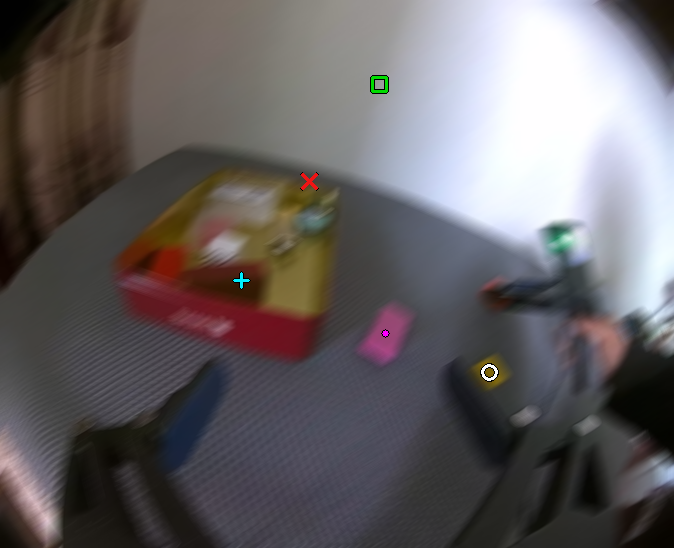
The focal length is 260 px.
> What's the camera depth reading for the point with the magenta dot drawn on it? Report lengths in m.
0.225 m
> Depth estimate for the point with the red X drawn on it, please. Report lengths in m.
0.461 m
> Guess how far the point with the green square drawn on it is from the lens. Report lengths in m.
0.379 m
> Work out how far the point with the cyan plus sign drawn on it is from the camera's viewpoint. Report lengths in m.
0.206 m
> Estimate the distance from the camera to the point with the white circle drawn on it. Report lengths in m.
0.224 m
